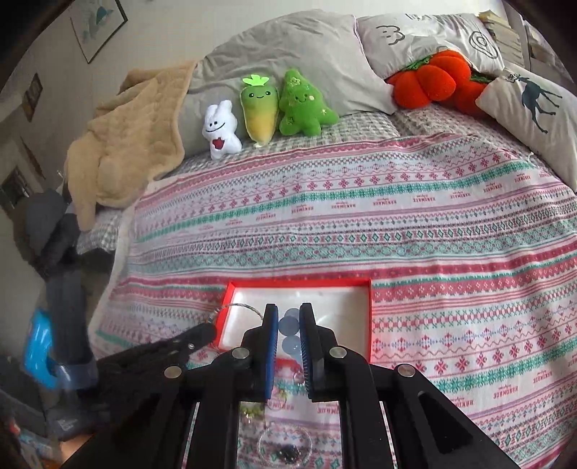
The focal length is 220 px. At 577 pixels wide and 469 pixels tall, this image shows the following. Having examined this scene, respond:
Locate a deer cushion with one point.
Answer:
(533, 105)

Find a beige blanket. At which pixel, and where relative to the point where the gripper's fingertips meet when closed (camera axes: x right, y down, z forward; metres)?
[122, 143], offset (-0.732, -0.519, 0.551)

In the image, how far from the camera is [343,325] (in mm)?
224

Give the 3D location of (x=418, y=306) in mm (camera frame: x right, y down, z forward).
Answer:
(158, 64, 235)

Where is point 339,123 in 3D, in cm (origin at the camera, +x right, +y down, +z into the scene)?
(15.0, -39.3, 57.4)

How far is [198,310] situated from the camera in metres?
0.325

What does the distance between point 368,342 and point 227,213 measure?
0.369m

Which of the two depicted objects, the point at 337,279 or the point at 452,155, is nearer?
the point at 337,279

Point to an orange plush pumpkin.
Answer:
(428, 84)

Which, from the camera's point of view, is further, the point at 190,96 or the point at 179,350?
the point at 190,96

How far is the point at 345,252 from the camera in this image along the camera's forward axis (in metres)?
0.305

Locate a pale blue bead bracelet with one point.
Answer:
[288, 322]

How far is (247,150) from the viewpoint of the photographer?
59.0 centimetres

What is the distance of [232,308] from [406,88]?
75.8 centimetres

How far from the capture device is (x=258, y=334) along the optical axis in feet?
0.308

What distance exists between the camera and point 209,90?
1.926 feet

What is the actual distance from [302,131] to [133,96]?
2.675ft

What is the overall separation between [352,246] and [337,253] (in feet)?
0.087

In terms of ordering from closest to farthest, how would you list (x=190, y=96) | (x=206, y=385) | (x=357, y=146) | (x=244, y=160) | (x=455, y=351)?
1. (x=206, y=385)
2. (x=455, y=351)
3. (x=357, y=146)
4. (x=244, y=160)
5. (x=190, y=96)

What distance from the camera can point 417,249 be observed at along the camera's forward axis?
27.6 centimetres

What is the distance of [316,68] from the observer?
19.05 inches
